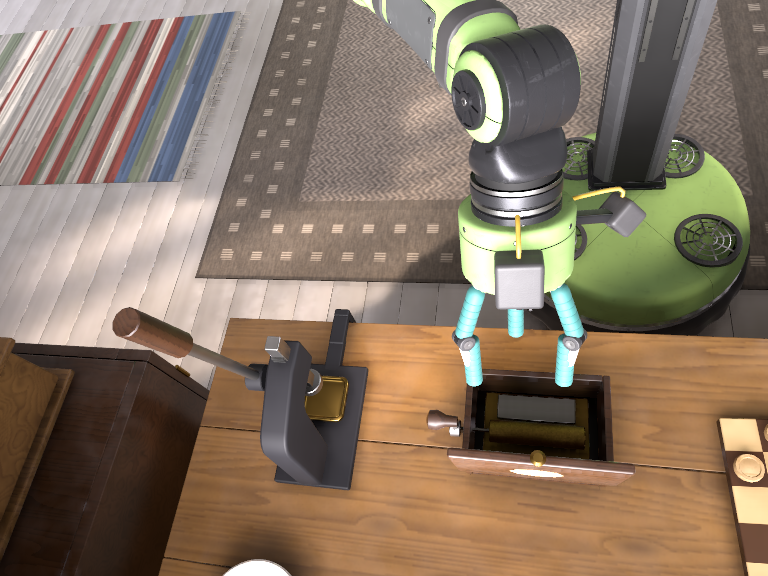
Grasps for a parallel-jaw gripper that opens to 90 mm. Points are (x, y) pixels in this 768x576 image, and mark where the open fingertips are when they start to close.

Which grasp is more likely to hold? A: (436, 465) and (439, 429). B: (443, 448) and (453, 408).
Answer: B

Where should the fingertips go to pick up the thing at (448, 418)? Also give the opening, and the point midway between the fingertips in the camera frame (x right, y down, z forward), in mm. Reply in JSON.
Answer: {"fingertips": [[442, 444], [445, 409]], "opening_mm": 42, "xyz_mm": [71, 162, 685]}

